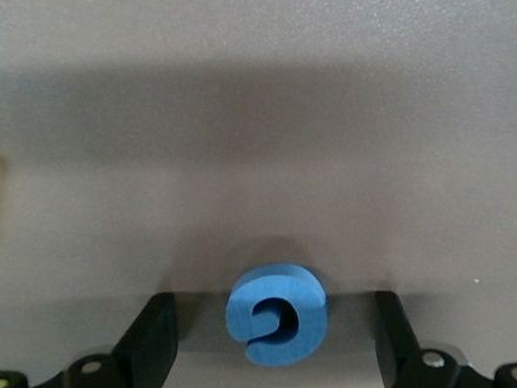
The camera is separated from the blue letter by 14.3 centimeters.
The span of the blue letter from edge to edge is 3.1 centimeters.
